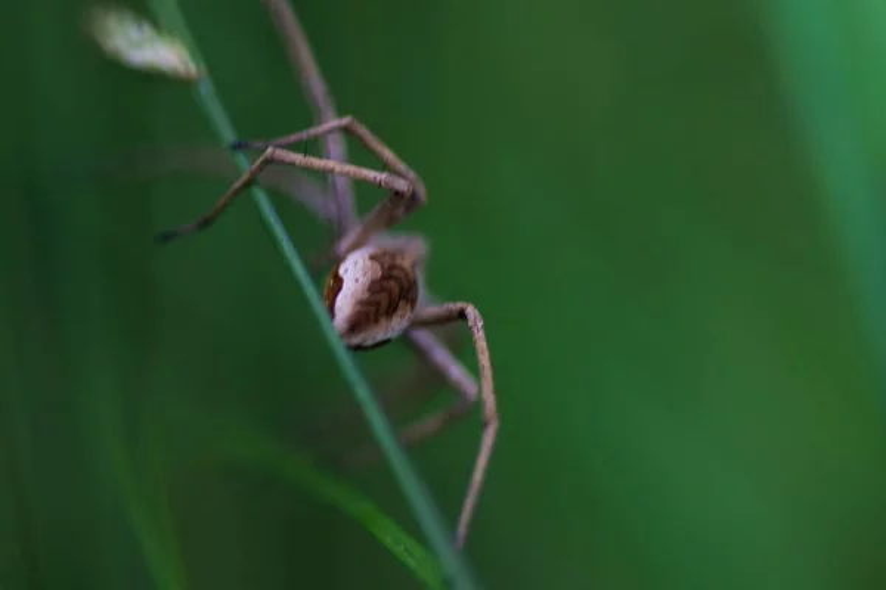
Guess how far the surface at <33, 278> is from the lens. (Unit: centimeters) Reply in plain English. Answer: Depth: 10.5 cm.
From the surface at <33, 278>, how far is the surface at <885, 285>? (Unit: centimeters) Reply in plain English. Answer: They're about 7.4 cm apart.
What is the distance between the camera and the spider? (Unit: centimeters) Reply in plain English. Answer: Close to 10.2 cm.
The surface at <185, 446> is less than 8 cm from camera, true? Answer: nope
distance from camera to the surface at <30, 347>? (Unit: centimeters) Reply in plain English. Answer: Its depth is about 10.4 cm.
